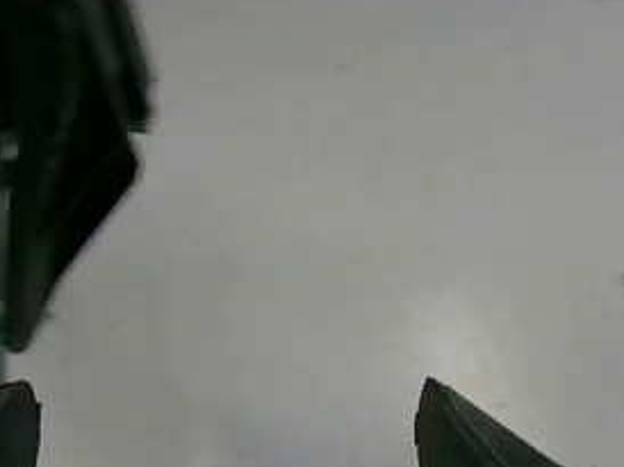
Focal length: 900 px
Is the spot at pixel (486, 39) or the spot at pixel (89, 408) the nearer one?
spot at pixel (89, 408)
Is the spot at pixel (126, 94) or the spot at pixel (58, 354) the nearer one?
spot at pixel (126, 94)
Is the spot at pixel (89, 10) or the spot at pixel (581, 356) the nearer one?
spot at pixel (89, 10)
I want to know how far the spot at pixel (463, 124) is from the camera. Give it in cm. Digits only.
68.2
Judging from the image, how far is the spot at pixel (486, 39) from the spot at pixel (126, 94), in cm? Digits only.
49.1
